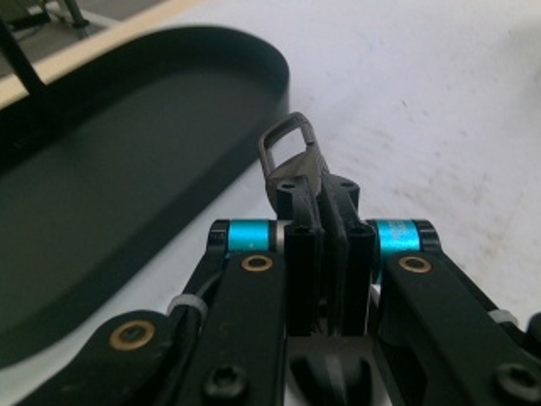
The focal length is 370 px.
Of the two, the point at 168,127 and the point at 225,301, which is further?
the point at 168,127

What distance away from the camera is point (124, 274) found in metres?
0.194

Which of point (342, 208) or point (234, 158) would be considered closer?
point (342, 208)

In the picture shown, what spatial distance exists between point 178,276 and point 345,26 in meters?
0.298

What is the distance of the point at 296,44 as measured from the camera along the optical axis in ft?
1.129

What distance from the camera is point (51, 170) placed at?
10.01 inches

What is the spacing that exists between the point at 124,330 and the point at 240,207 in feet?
0.553

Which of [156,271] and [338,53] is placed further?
[338,53]

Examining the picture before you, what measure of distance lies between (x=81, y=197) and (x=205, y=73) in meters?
0.147

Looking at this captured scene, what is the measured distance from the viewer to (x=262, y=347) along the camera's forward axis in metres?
0.054

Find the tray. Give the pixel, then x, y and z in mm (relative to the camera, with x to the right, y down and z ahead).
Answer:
(51, 210), at (-137, 5, 233)

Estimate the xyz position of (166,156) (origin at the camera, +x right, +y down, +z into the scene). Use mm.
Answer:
(-72, -32, 258)

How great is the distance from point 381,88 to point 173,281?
0.221 m

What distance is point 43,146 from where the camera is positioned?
0.268m

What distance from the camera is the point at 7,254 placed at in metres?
0.214

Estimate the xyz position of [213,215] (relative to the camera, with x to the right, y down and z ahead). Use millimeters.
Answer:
(-34, 8, 226)

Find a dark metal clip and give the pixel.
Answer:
(288, 151)

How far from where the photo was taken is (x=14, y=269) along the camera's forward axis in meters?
0.208

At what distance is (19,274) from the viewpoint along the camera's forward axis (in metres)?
0.206
